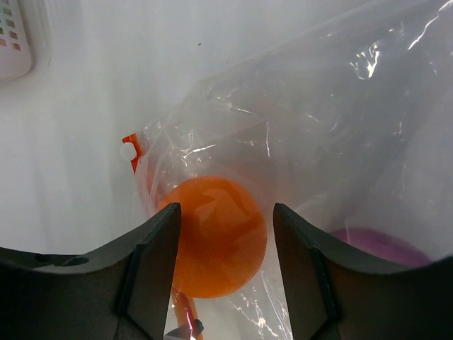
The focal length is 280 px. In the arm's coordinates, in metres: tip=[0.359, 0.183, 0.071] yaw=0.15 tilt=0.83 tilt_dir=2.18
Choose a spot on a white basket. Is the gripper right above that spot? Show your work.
White basket: at (15, 51)
Spot straight below the gripper: (236, 203)
Error right in the image: about -0.235 m
Error up in the image: about 0.118 m
Image right, in the arm's axes = (cos(yaw), sin(yaw)) = (cos(0.15), sin(0.15)) = (0.989, 0.149)
Image up, in the arm's axes = (-sin(yaw), cos(yaw)) = (-0.149, 0.989)
Move = error right * image right + error up * image up = -0.235 * (0.989, 0.149) + 0.118 * (-0.149, 0.989) = (-0.250, 0.082) m
New position = tip + move = (0.359, 0.183) + (-0.250, 0.082) = (0.109, 0.265) m
Length of the move = sqrt((-0.250)^2 + 0.082^2) = 0.263 m
Lined up (within 0.02 m)? 0.263 >= 0.02, so no
